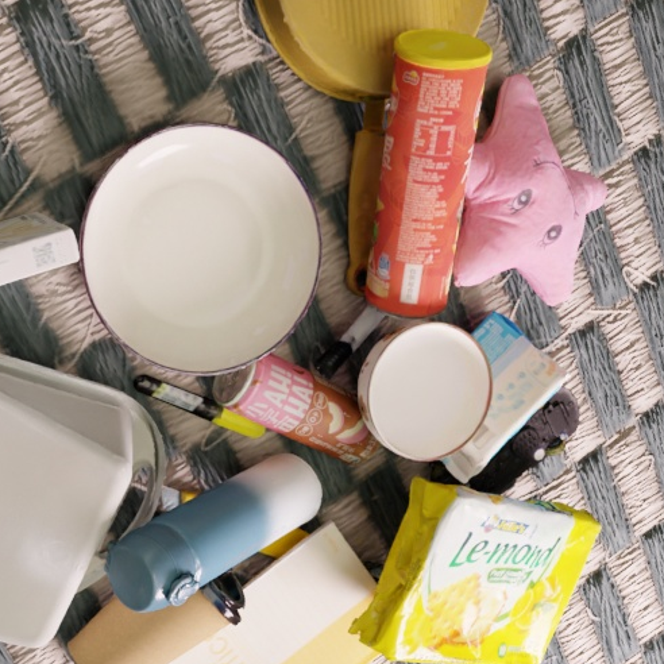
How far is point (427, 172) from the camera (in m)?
0.925
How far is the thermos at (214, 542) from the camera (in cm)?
96.9
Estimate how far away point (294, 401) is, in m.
1.004
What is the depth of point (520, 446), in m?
1.119
